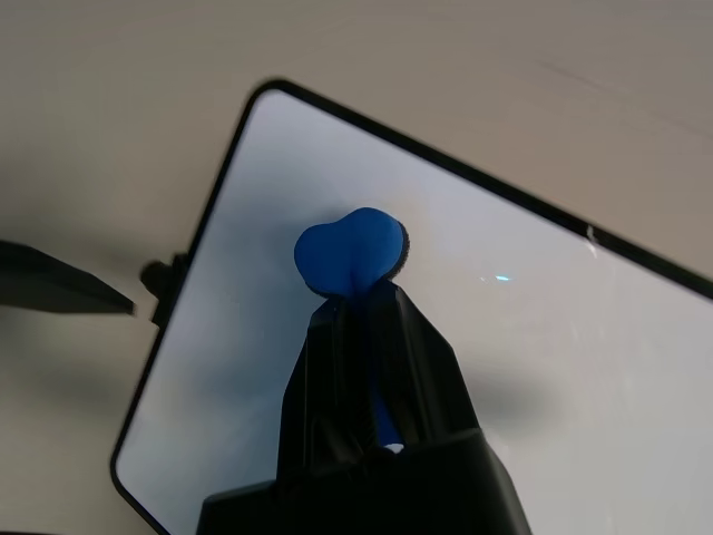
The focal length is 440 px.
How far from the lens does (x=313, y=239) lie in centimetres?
14.0

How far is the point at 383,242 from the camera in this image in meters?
0.13

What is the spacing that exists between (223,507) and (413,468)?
0.03 meters

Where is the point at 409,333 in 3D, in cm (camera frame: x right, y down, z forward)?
(1.3, 1.5, 9.6)

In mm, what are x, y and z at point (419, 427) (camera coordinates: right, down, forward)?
(13, 30, 81)

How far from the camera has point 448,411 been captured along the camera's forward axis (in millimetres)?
81

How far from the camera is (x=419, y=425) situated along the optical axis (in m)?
0.08

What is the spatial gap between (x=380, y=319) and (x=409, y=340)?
0.01 m

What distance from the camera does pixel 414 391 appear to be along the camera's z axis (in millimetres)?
85

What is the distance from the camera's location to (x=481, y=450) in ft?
0.21

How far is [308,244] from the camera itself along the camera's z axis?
13.9 cm

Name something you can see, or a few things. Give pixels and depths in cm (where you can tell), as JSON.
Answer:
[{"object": "whiteboard", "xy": [535, 368]}, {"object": "eraser", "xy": [349, 250], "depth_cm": 13.3}]

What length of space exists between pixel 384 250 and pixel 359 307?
0.02 metres

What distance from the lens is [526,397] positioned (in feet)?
0.58
